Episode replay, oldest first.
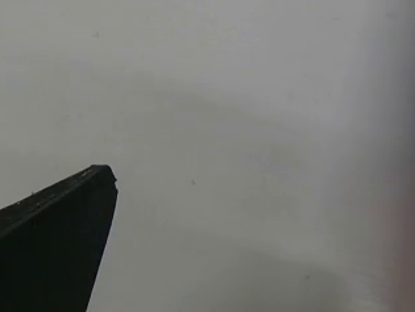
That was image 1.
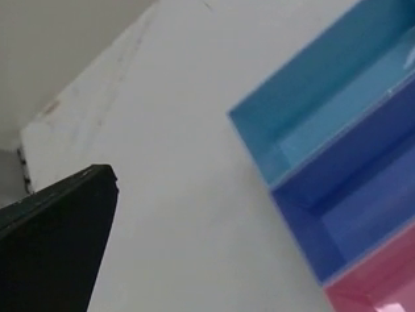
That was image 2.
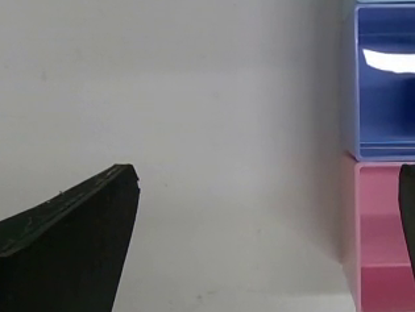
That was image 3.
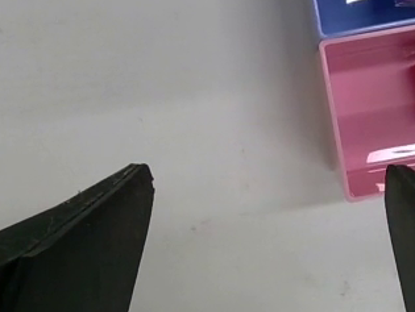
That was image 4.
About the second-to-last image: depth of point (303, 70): 30 cm
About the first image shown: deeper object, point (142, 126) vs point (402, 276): Point (142, 126)
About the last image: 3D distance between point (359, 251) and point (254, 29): 14 cm
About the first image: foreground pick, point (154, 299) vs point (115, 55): Point (154, 299)
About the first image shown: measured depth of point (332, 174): 22 cm
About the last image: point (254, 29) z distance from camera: 29 cm
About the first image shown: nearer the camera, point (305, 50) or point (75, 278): Point (75, 278)
